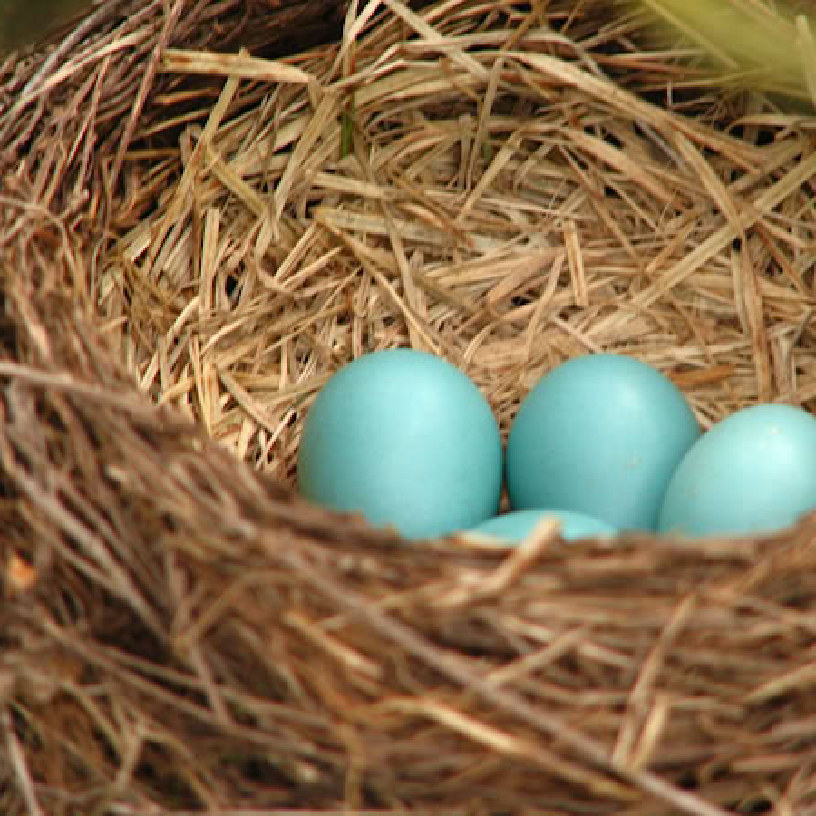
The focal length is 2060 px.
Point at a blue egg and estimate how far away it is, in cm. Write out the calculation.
Location: (403, 445)
Opposite edges: (310, 412), (501, 481)
Size in pixels = sqrt((501 - 310)**2 + (481 - 412)**2) = 203 px
True size ~ 2.1 cm
Depth = focal length * true size / size in pixels = 2060 * 2.1 / 203 = 21.3 cm
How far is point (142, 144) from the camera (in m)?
0.232
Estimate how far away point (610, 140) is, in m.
0.241
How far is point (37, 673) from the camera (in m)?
0.178
